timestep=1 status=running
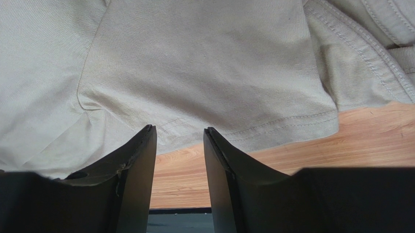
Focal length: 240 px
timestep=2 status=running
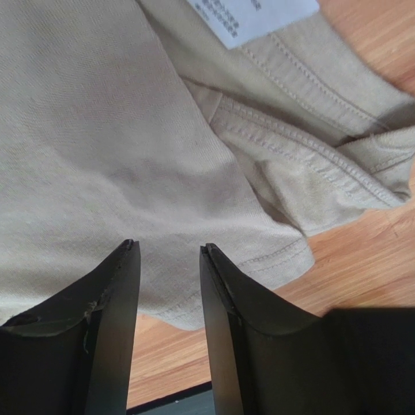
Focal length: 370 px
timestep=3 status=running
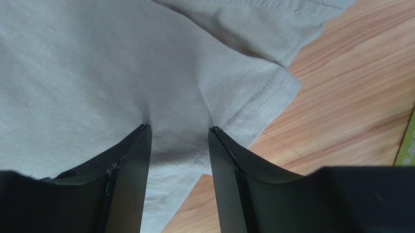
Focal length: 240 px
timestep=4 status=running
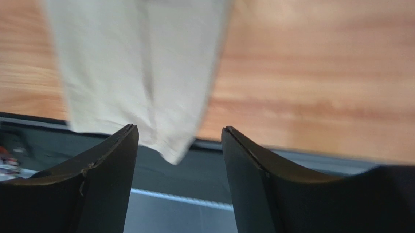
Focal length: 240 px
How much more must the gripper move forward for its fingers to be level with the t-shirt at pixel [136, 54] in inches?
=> 5.8 inches
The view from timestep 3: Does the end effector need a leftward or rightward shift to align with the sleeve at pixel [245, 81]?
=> right
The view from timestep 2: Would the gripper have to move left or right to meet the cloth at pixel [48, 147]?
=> left
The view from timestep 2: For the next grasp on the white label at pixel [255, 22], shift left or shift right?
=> right
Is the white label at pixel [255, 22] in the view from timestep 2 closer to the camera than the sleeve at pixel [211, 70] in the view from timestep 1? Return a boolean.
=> true
